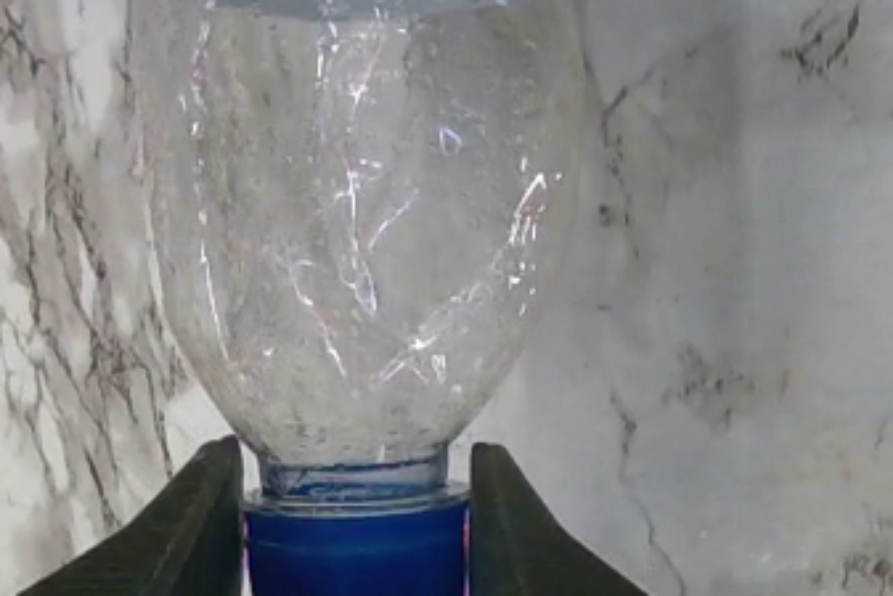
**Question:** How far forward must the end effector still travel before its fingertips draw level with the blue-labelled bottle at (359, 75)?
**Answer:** 2.0 cm

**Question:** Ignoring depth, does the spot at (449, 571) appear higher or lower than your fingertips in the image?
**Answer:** lower

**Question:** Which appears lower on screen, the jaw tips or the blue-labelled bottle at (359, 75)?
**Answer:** the jaw tips

